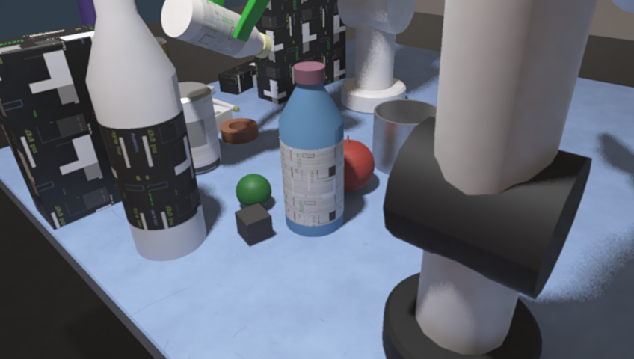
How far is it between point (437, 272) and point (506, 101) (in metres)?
0.131

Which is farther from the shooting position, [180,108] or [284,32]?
[284,32]

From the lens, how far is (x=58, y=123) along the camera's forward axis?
479 millimetres

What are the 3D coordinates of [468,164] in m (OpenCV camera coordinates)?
(0.083, -0.008, 0.245)

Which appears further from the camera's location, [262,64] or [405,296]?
[262,64]

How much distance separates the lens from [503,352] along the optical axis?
1.046ft

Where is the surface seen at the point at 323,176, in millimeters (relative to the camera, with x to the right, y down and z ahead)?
(6, -3, 455)

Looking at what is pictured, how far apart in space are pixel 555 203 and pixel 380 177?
37.0 centimetres

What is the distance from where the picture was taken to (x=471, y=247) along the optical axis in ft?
0.850

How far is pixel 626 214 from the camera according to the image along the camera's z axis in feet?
1.688

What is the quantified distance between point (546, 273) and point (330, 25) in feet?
2.314

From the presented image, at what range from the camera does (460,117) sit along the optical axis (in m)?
0.236

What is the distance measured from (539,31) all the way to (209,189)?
0.460 meters

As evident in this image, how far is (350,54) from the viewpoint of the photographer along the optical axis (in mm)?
1106

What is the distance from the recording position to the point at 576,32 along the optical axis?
0.660 ft

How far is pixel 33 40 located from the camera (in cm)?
46.1

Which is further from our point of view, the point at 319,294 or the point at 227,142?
the point at 227,142
